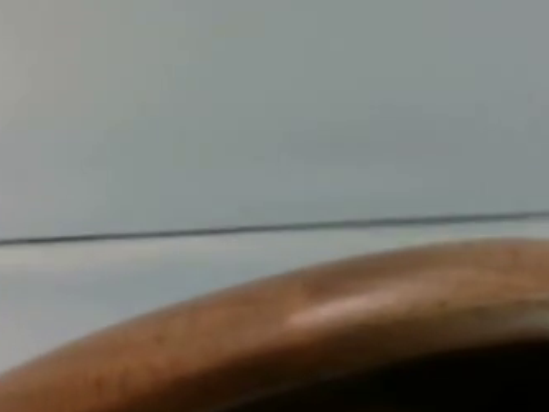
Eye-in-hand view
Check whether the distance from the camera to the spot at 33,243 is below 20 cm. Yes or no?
No
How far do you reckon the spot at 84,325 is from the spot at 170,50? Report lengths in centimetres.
17.3 cm
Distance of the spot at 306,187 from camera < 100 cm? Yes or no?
Yes
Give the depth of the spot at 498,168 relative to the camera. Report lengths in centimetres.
55.5 cm
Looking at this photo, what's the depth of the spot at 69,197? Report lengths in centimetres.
57.6 cm
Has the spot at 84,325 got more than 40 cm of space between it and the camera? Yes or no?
Yes
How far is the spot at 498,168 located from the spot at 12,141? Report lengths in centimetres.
27.3 cm
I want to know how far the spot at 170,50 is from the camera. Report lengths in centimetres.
55.4 cm
